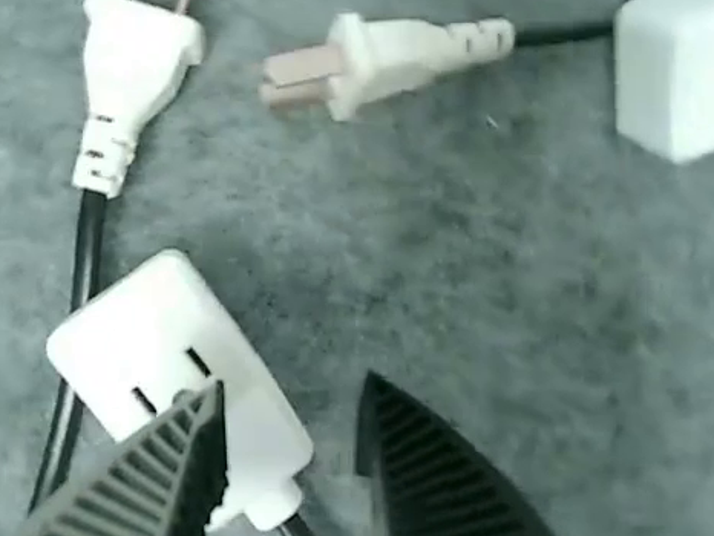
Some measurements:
Could you tell me how far apart the plug at [137, 58] and the surface at [645, 74] really are (centimeters)?
=> 10.0
Could you tell me how far apart the surface at [573, 336] and the surface at [60, 388] really are (centimeters)?
=> 11.1
Could you tell me how far apart the surface at [77, 69] and the surface at [160, 290] really are (centimeters)?
=> 5.7
